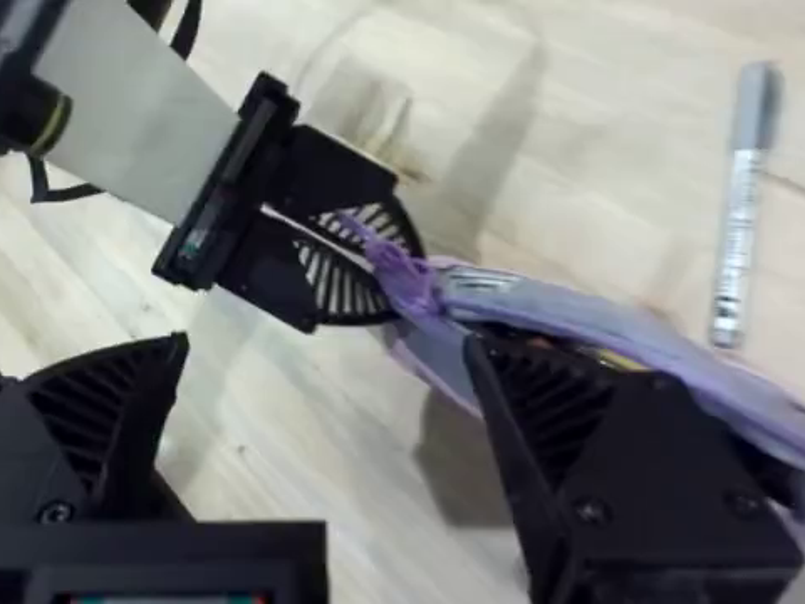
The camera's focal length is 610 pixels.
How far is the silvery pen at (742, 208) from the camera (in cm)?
30.4
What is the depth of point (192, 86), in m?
0.229
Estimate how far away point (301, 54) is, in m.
0.468
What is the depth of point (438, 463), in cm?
36.6
